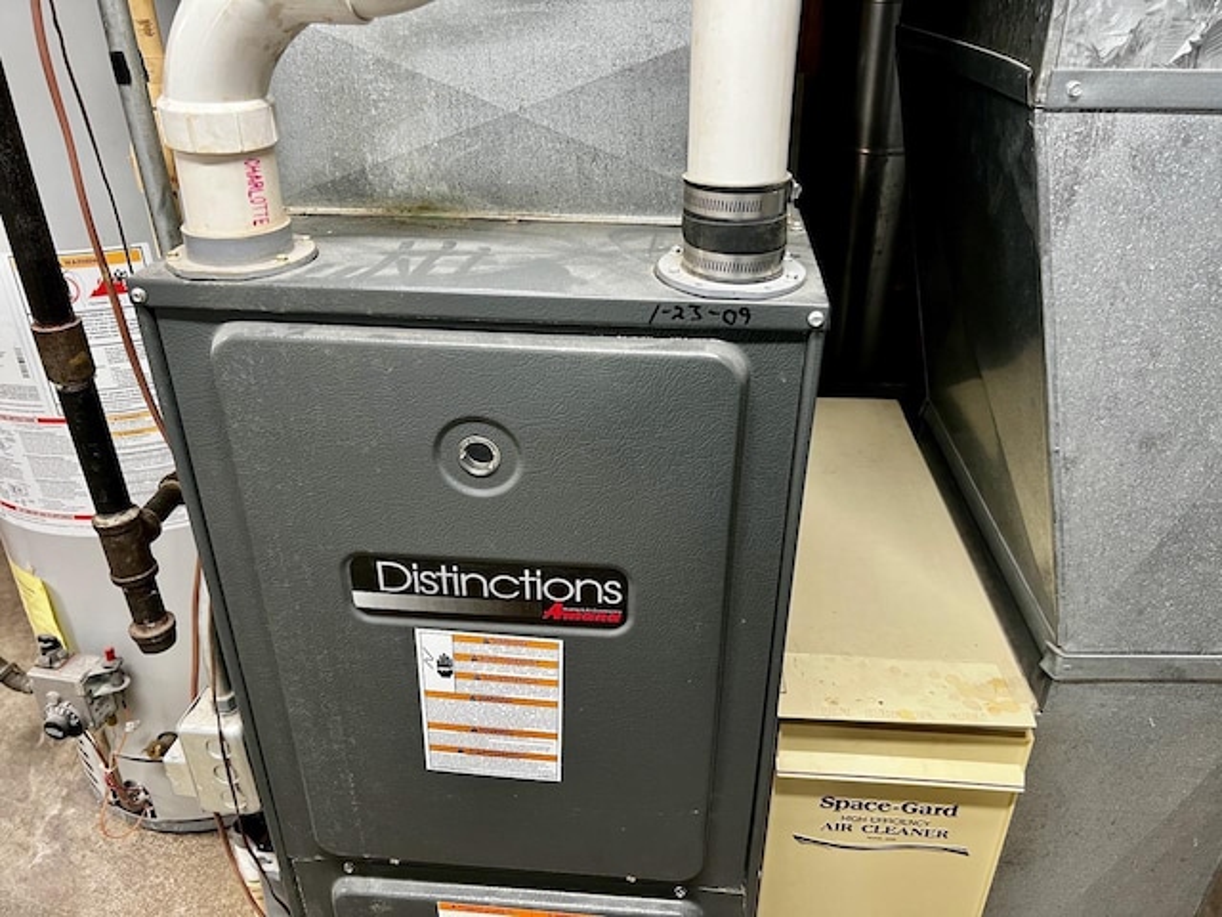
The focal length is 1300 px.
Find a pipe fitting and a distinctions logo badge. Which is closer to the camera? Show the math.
Pipe fitting: pixel (136, 577), depth ≈ 98.0 cm
Distinctions logo badge: pixel (489, 591), depth ≈ 86.4 cm
Comparison: 86.4 < 98.0
Closer to the camera: distinctions logo badge
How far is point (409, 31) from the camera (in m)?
0.852
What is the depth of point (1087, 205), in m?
0.872
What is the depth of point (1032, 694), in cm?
100.0
